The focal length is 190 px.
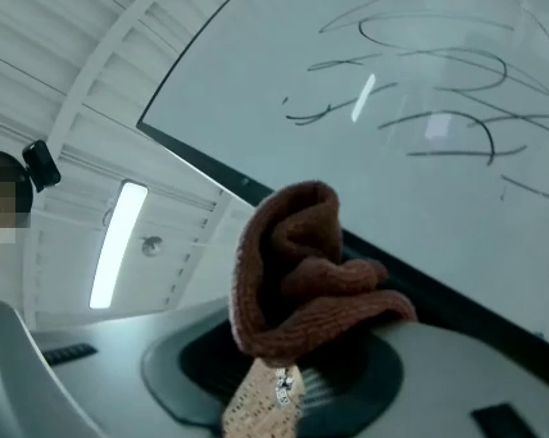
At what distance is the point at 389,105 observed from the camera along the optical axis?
4.22 inches

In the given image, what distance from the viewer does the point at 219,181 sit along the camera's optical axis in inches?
6.81

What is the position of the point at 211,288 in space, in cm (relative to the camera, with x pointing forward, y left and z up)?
(281.2, 94.9, -106.9)

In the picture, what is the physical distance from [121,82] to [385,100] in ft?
5.481

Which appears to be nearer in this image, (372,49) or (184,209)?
(372,49)

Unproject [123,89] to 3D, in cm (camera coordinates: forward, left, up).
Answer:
(97.9, 108.8, 89.5)

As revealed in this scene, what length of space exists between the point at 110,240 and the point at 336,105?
1.516 meters

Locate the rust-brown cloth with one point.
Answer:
(296, 267)

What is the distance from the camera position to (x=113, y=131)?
1083 millimetres

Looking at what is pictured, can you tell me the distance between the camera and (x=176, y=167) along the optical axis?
161.9 cm

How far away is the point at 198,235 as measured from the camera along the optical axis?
7.234 feet

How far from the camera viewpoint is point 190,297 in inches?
100.79

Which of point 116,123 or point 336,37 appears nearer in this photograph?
point 336,37

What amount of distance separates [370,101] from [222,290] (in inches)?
130.79

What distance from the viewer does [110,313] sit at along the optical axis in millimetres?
1705

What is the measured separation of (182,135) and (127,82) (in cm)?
145.8

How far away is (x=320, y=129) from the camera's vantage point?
132 mm

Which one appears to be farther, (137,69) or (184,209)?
(184,209)
